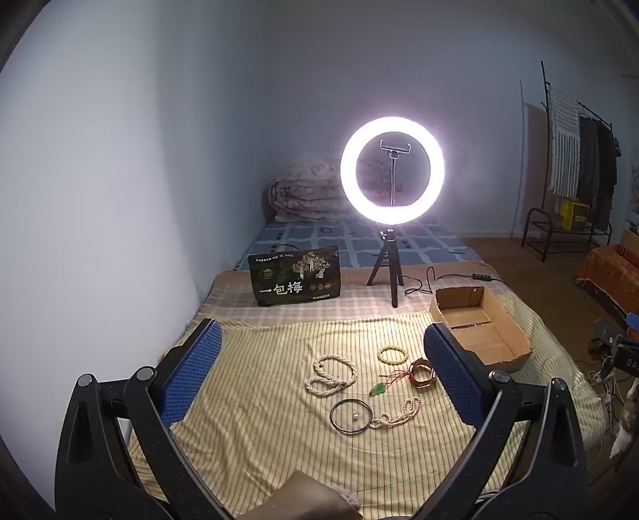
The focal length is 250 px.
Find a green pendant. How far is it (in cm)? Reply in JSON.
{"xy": [380, 387], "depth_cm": 39.7}
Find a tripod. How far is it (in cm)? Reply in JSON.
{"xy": [389, 251], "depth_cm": 63.1}
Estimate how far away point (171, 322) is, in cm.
50.2
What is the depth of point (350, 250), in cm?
101.7
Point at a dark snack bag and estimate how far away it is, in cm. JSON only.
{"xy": [284, 277], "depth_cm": 64.2}
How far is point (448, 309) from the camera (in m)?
0.575
